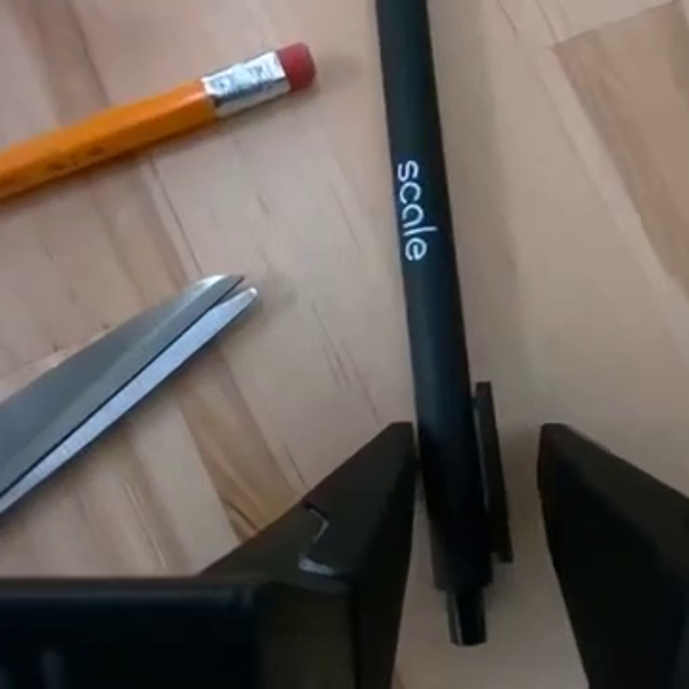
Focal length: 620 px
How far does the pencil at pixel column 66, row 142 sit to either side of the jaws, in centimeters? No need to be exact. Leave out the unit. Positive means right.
-7

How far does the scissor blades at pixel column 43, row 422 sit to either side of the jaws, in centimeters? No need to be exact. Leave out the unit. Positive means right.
-7

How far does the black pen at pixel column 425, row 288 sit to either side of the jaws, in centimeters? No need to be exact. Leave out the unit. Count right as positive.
-1

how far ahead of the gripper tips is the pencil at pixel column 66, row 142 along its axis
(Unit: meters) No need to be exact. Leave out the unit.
0.01

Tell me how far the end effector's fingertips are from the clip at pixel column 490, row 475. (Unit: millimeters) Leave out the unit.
6

